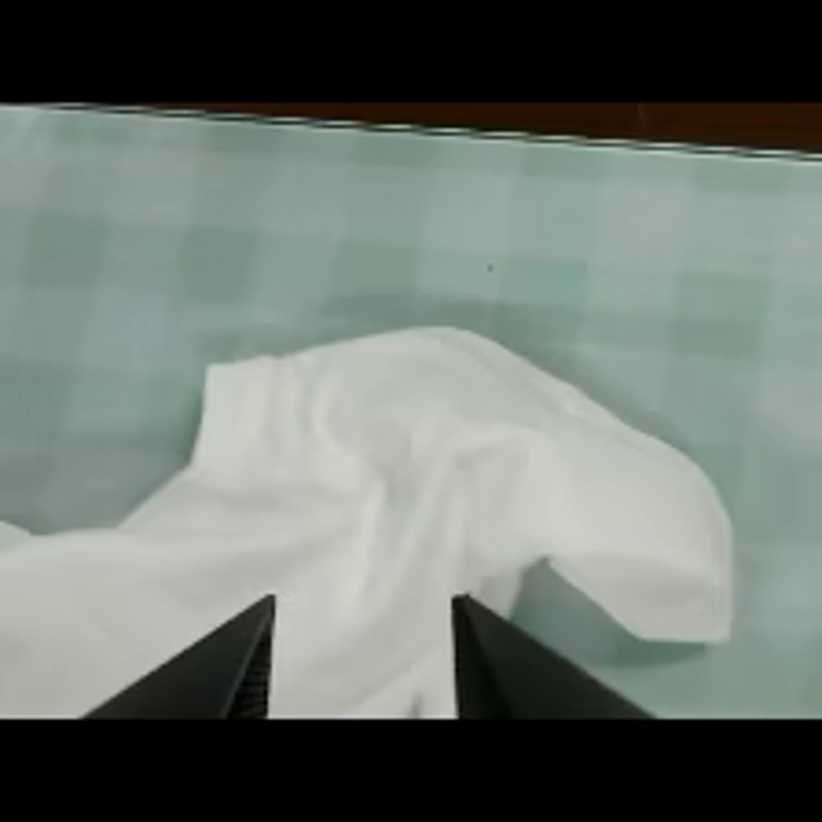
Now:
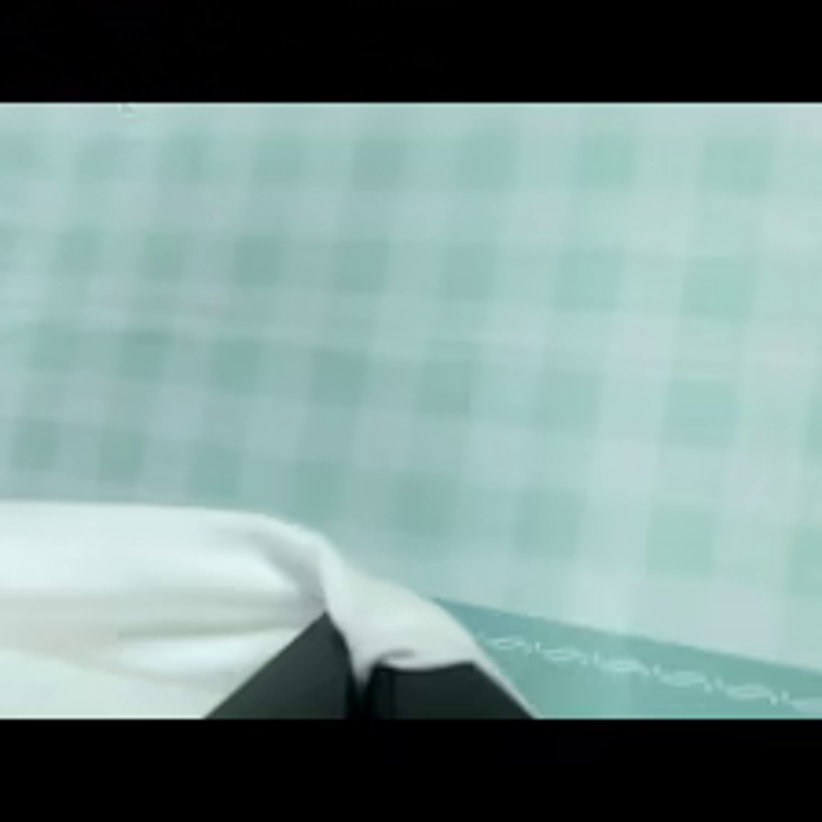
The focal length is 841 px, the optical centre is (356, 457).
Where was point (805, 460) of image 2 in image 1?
out of view
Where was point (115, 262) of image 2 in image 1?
out of view
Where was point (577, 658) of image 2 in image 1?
out of view
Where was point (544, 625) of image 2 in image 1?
out of view
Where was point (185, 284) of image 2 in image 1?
out of view
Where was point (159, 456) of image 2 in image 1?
out of view
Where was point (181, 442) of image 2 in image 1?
out of view
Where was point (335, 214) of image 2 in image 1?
[154, 342]
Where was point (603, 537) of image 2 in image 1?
out of view
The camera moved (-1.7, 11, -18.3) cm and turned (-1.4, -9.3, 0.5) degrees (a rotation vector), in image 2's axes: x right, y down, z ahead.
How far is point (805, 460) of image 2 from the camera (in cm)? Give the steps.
In image 1: out of view, so can't triangulate
Estimated depth ~ 50.1 cm
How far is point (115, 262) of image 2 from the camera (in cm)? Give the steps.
In image 1: out of view, so can't triangulate
Estimated depth ~ 65.9 cm
